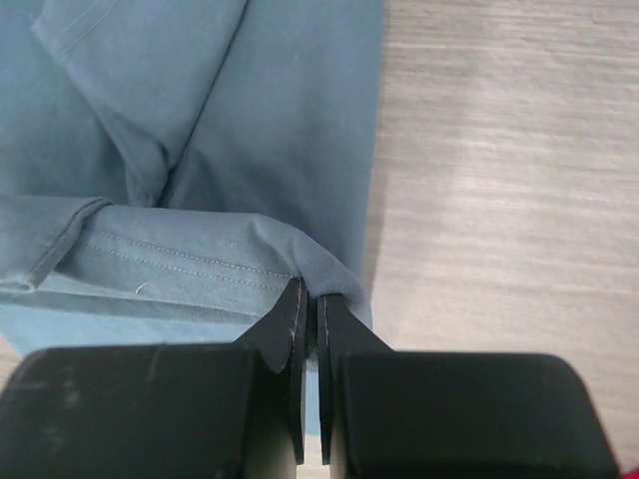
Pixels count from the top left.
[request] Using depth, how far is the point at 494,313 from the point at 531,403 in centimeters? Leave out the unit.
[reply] 22.2
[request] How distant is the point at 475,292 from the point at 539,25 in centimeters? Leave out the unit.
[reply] 14.0
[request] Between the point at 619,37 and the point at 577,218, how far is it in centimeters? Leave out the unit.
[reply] 8.5
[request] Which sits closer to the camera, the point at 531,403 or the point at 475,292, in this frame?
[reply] point at 531,403
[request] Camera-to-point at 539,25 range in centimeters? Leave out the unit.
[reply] 17.6
